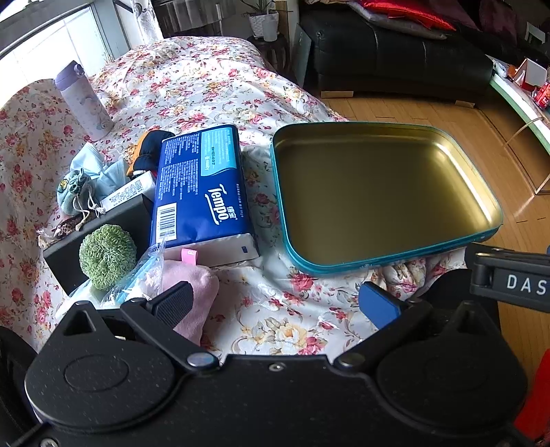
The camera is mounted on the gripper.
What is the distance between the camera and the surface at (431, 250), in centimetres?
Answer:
Approximately 23.8cm.
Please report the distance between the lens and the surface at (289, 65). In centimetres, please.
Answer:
117.0cm from the camera.
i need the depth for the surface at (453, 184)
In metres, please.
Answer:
0.324m or so.
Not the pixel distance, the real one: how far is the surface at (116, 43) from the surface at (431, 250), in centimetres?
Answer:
They're about 166.8cm apart.
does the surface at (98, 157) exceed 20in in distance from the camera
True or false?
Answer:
false
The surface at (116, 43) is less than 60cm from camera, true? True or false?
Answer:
false
